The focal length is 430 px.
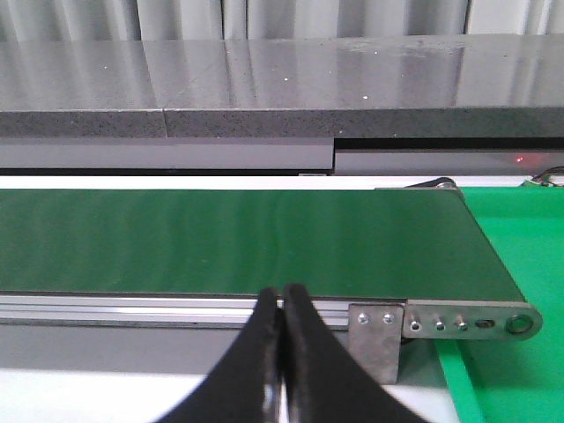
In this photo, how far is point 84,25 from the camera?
44.38 inches

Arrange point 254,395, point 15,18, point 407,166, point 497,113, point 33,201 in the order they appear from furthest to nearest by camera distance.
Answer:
point 15,18 > point 407,166 > point 497,113 > point 33,201 > point 254,395

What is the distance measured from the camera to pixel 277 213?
0.371 metres

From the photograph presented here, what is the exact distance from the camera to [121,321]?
296 millimetres

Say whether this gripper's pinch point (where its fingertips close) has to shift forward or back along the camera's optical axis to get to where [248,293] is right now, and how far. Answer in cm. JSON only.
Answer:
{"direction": "forward", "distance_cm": 16.7}

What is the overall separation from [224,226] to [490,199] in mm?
303

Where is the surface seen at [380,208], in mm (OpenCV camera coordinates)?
(87, 6, 374)

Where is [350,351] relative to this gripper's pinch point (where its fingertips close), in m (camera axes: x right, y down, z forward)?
(0.045, 0.068, 0.175)

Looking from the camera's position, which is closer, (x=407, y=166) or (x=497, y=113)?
(x=497, y=113)

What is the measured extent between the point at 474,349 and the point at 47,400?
0.307 meters

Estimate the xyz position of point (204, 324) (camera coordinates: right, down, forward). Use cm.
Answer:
(-5.1, 8.5, 30.0)

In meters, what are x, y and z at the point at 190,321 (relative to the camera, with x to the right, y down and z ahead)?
(-0.059, 0.080, 0.291)

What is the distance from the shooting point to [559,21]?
1.036 m

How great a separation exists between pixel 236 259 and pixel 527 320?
192mm

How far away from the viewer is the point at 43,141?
59.9cm

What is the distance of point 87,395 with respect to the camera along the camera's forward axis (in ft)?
1.002

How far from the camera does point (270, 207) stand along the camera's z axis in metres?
0.381

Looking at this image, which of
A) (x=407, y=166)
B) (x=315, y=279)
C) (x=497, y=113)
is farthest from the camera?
(x=407, y=166)

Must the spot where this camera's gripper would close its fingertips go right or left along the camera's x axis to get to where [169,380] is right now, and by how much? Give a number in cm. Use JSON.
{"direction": "left", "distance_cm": 8.2}

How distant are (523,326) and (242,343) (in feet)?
0.811

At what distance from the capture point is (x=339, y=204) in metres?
0.383

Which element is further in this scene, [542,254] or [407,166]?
[407,166]

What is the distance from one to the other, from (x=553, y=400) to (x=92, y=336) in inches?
13.33

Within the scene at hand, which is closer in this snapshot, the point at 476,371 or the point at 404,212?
the point at 476,371

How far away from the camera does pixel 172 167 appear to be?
610mm

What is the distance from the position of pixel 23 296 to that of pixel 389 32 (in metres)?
1.012

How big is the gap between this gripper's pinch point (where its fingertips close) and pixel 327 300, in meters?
0.167
